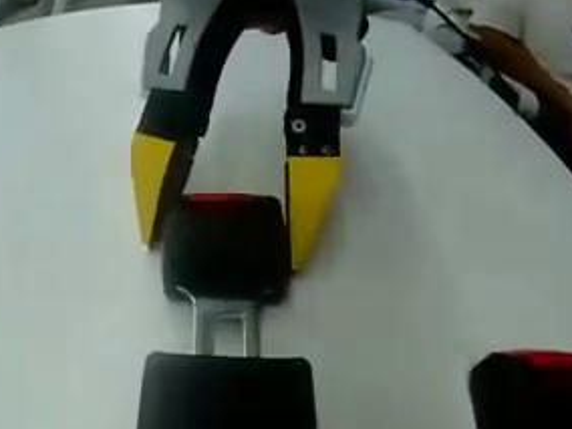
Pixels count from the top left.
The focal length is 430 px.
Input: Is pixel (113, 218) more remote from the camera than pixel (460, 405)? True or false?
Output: true
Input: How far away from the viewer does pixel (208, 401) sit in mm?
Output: 101
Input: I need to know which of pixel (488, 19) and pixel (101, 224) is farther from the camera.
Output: pixel (488, 19)
